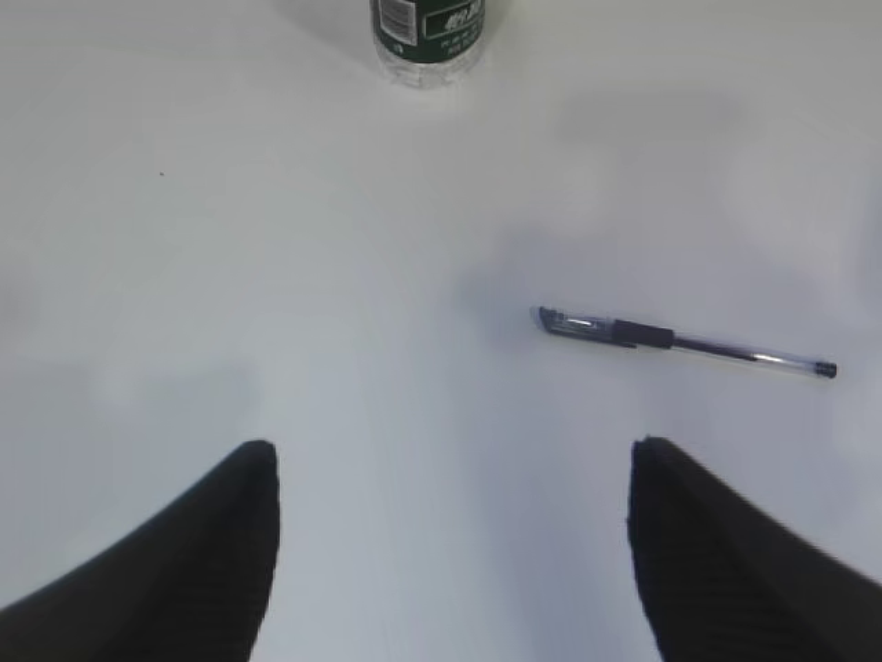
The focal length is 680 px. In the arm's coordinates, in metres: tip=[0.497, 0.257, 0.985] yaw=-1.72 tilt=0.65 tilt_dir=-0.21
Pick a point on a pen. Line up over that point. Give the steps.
Pen: at (598, 330)
Where the gripper would land: (428, 496)
Gap right in the image ≈ 0.085 m
Gap up in the image ≈ 0.082 m
Image right, in the arm's axes = (cos(yaw), sin(yaw)) = (cos(-1.72), sin(-1.72)) = (-0.149, -0.989)
Image up, in the arm's axes = (-sin(yaw), cos(yaw)) = (0.989, -0.149)
Move = gap right * image right + gap up * image up = 0.085 * (-0.149, -0.989) + 0.082 * (0.989, -0.149) = (0.068, -0.096) m
Target = tip + move = (0.497, 0.257) + (0.068, -0.096) = (0.565, 0.161) m
Length of the move = sqrt(0.068^2 + (-0.096)^2) = 0.118 m
Lined up before the move (within 0.02 m)? 0.118 >= 0.02, so no
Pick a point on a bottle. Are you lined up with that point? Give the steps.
Bottle: at (427, 40)
Where the gripper would land: (428, 496)
Gap right in the image ≈ -0.004 m
Gap up in the image ≈ 0.219 m
Image right, in the arm's axes = (cos(yaw), sin(yaw)) = (cos(-1.72), sin(-1.72)) = (-0.149, -0.989)
Image up, in the arm's axes = (-sin(yaw), cos(yaw)) = (0.989, -0.149)
Move = gap right * image right + gap up * image up = -0.004 * (-0.149, -0.989) + 0.219 * (0.989, -0.149) = (0.217, -0.029) m
Target = tip + move = (0.497, 0.257) + (0.217, -0.029) = (0.714, 0.228) m
Length of the move = sqrt(0.217^2 + (-0.029)^2) = 0.219 m
Lined up (within 0.02 m)? 0.219 >= 0.02, so no
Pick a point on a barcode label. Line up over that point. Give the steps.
Barcode label: at (400, 28)
Where the gripper would land: (428, 496)
Gap right in the image ≈ -0.017 m
Gap up in the image ≈ 0.222 m
Image right, in the arm's axes = (cos(yaw), sin(yaw)) = (cos(-1.72), sin(-1.72)) = (-0.149, -0.989)
Image up, in the arm's axes = (-sin(yaw), cos(yaw)) = (0.989, -0.149)
Move = gap right * image right + gap up * image up = -0.017 * (-0.149, -0.989) + 0.222 * (0.989, -0.149) = (0.222, -0.016) m
Target = tip + move = (0.497, 0.257) + (0.222, -0.016) = (0.719, 0.241) m
Length of the move = sqrt(0.222^2 + (-0.016)^2) = 0.223 m
Lined up before the move (within 0.02 m)? 0.223 >= 0.02, so no
